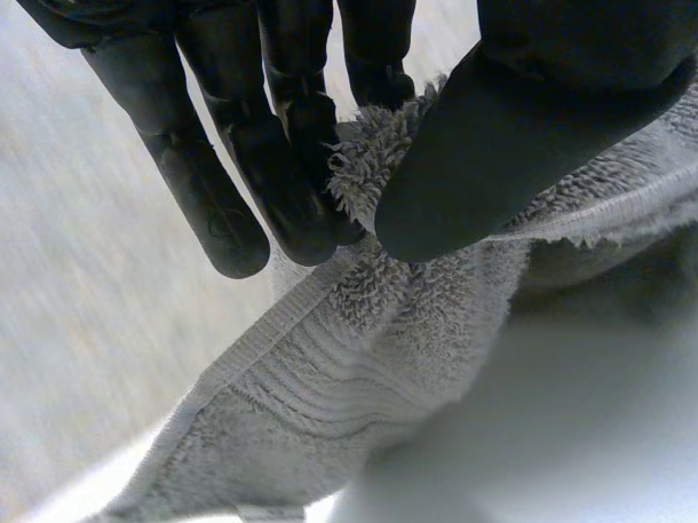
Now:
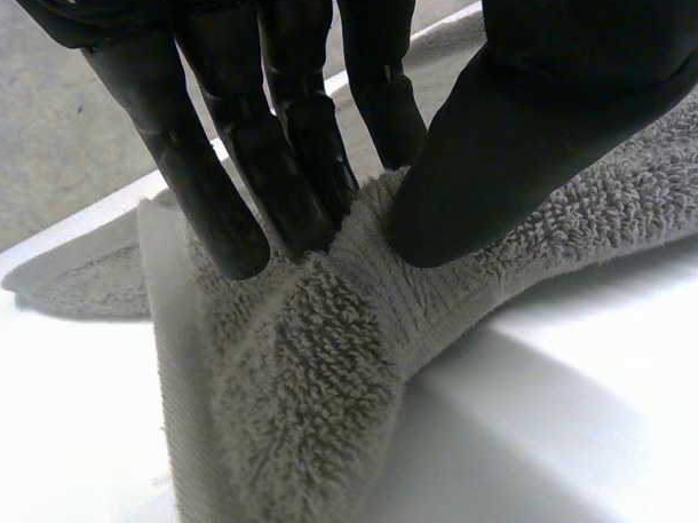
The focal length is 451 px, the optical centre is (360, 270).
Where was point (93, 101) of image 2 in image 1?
[187, 319]
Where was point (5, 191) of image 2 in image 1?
[111, 408]
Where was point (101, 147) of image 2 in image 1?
[192, 358]
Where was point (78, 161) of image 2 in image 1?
[172, 374]
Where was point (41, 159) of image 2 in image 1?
[142, 376]
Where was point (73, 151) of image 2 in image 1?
[169, 365]
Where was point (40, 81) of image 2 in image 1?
[146, 310]
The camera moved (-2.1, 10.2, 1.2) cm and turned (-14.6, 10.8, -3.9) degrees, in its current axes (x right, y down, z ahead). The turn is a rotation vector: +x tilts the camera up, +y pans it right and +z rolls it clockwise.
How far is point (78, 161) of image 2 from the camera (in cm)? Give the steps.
Same point in image 1: (172, 374)
Lens distortion: small
With the camera's turn undone = (172, 374) rotated by (14.6, -10.8, 3.9) degrees = (65, 245)
Disparity in y = 245 - 161 = 84 px
Pixels from centre = 245 - 270 = -25 px
Depth = (focal length × move down - pixels from centre × move ahead) / disparity = (451 × 10.2 - (-25) × 1.2) / 84 = (4600.2 - (-30)) / 84 = 4630.2 / 84 = 55.1 cm
